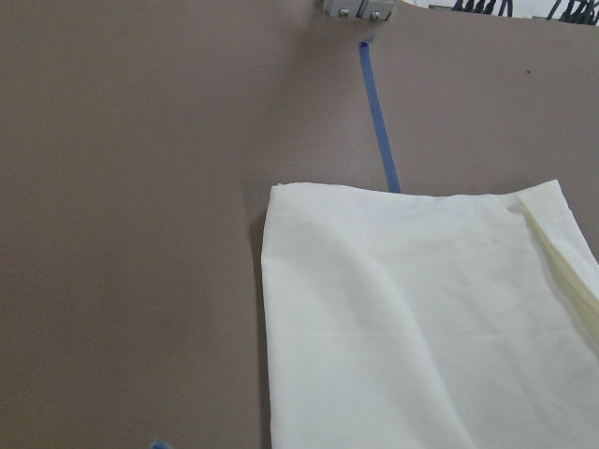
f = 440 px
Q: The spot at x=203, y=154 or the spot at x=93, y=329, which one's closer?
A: That's the spot at x=93, y=329.
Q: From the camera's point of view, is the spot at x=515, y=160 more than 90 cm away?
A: no
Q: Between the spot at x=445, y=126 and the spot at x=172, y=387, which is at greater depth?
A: That's the spot at x=445, y=126.
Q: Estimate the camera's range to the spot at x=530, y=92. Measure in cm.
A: Depth: 44.4 cm.
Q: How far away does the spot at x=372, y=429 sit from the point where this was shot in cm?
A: The spot at x=372, y=429 sits about 27.2 cm away.
